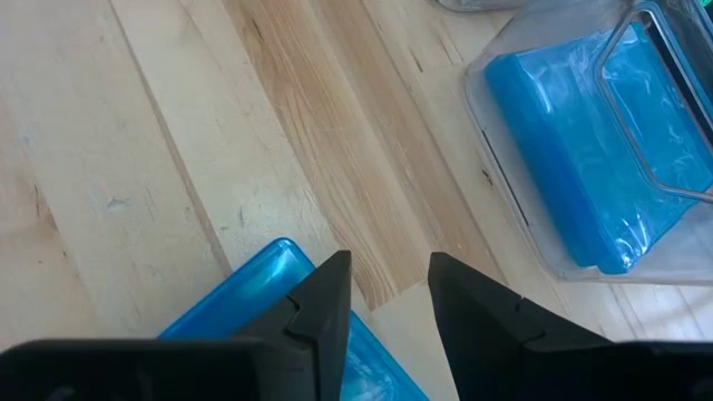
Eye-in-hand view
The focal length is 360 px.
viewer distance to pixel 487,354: 6.9 centimetres
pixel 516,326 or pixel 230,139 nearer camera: Pixel 516,326
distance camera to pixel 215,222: 13.7 centimetres
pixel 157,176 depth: 13.2 centimetres
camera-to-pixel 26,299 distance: 10.8 centimetres
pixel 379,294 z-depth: 15.8 centimetres
